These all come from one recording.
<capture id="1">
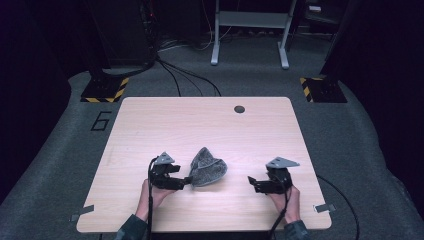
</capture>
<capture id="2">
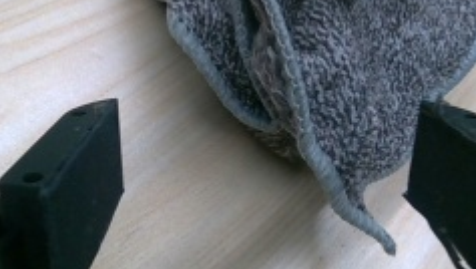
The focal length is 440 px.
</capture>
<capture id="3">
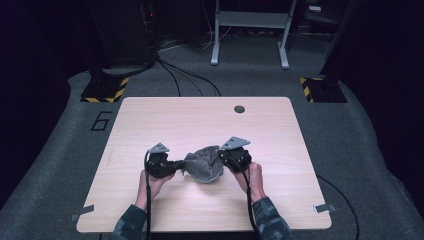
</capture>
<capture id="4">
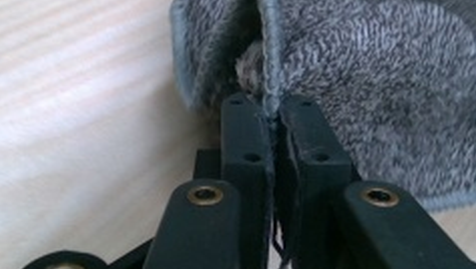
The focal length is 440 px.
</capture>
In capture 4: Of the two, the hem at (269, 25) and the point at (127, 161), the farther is the point at (127, 161).
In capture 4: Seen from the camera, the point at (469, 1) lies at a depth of 0.158m.
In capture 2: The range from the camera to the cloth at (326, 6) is 0.131m.
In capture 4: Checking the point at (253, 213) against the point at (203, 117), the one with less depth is the point at (253, 213).
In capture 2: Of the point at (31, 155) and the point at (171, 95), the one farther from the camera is the point at (171, 95).
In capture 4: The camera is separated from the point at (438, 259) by 0.059m.
